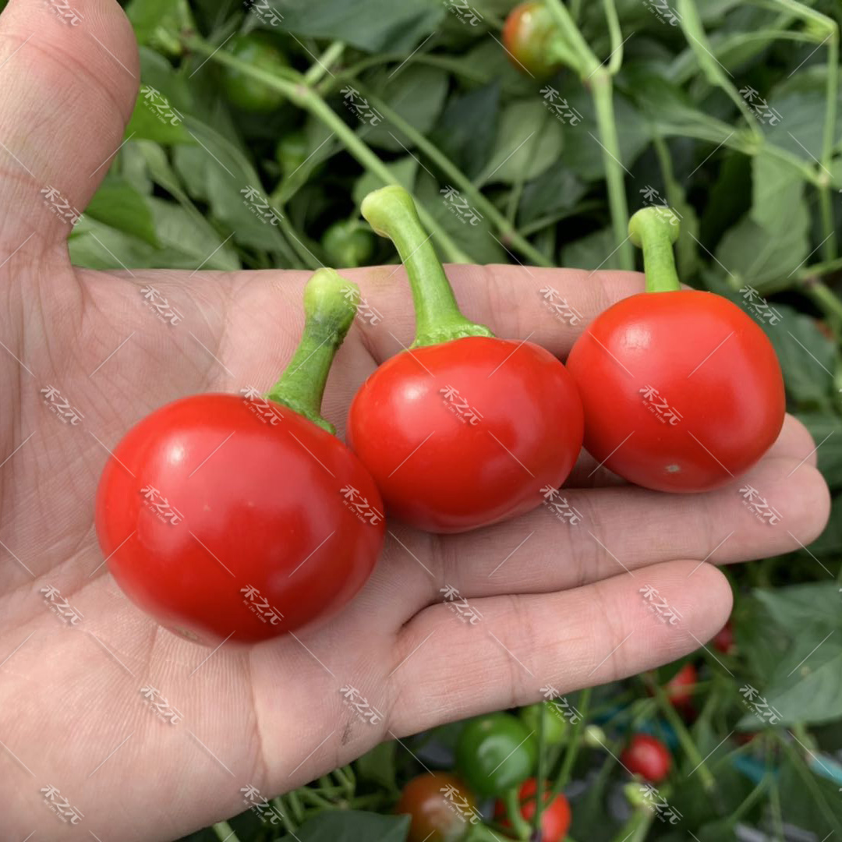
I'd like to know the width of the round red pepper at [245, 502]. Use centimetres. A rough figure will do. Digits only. 4
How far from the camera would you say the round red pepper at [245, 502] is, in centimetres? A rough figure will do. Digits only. 19
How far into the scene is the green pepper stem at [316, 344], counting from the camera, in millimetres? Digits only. 219
